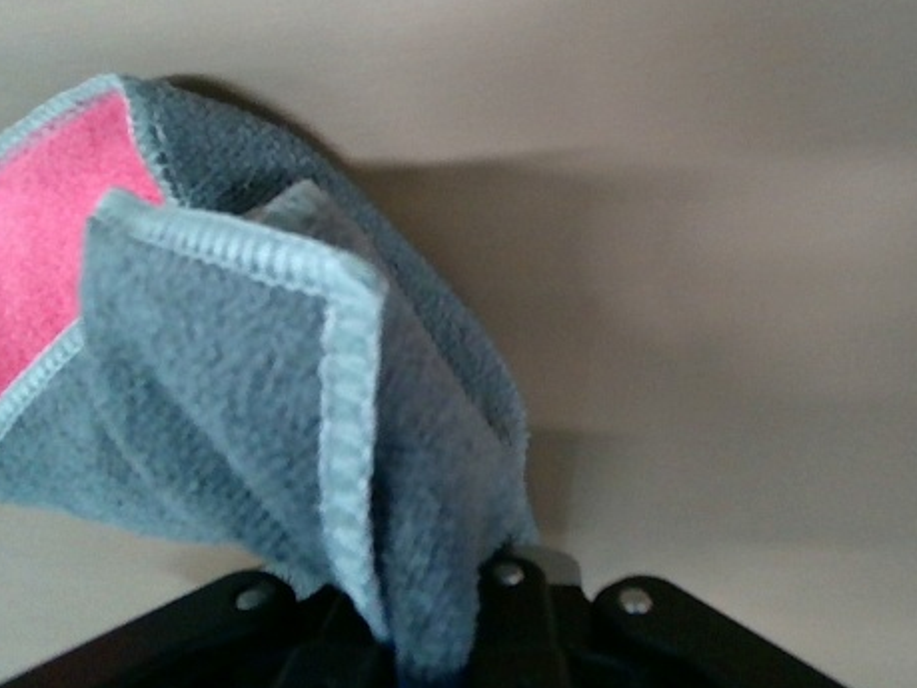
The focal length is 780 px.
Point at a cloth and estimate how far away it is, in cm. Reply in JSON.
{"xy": [178, 337], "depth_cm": 10.3}
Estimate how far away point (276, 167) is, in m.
0.132
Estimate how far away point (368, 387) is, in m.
0.097
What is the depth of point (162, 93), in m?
0.129
